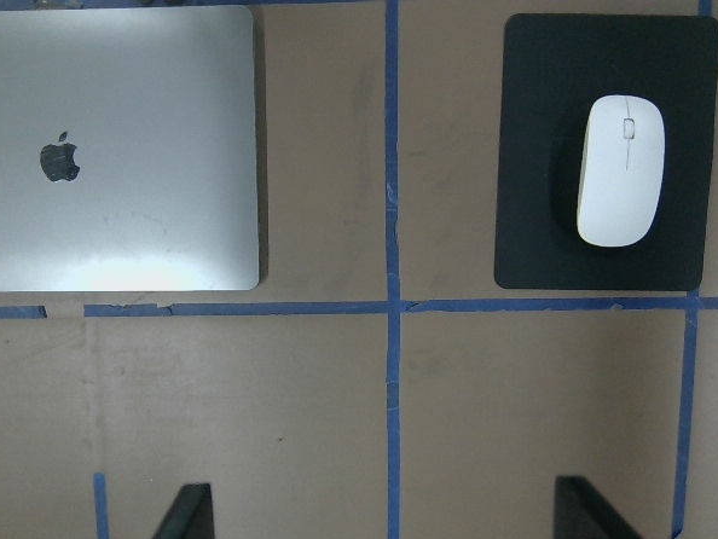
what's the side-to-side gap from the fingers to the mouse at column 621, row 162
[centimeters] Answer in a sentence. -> The TCP must translate sideways to align with the mouse at column 621, row 162, by 19.3 centimeters right.
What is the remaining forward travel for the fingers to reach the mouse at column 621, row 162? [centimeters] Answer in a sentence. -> The fingertips would draw even with the mouse at column 621, row 162 after a forward move of 26.3 centimeters.
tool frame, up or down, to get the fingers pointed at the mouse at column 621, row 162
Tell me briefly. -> Shift up.
